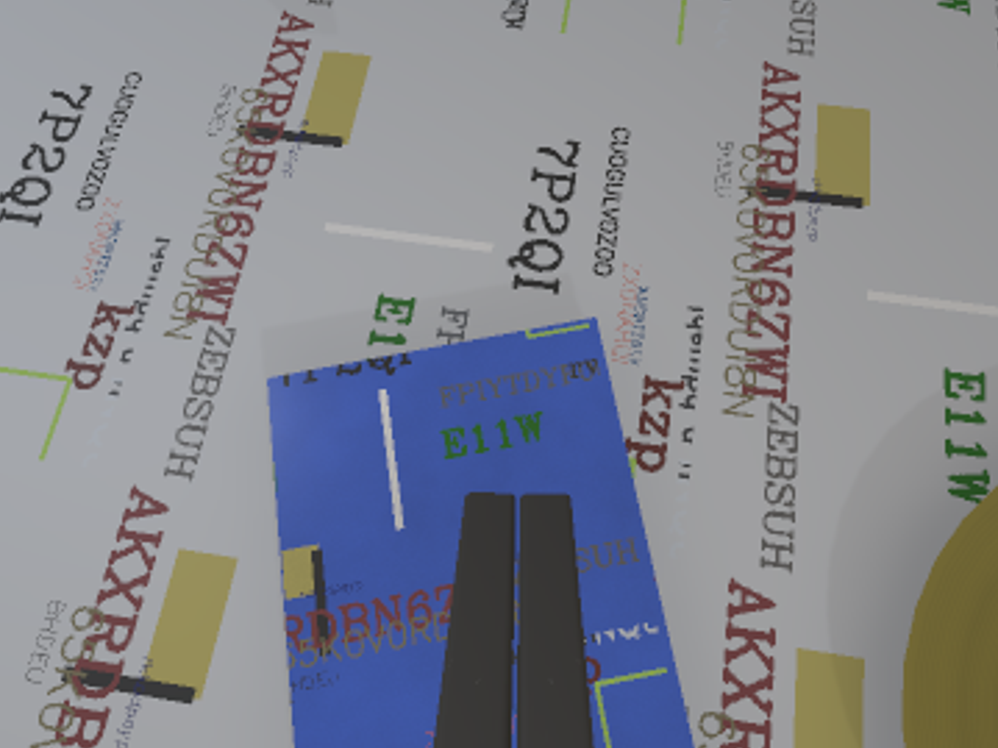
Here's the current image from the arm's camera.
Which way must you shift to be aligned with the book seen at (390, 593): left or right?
Left, judging by the image.
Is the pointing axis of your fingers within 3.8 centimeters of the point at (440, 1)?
Nope.
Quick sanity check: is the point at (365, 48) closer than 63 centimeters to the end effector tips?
Yep.
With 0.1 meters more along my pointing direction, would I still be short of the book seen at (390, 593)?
Nope.
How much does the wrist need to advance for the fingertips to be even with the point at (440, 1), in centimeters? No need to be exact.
27 centimeters.
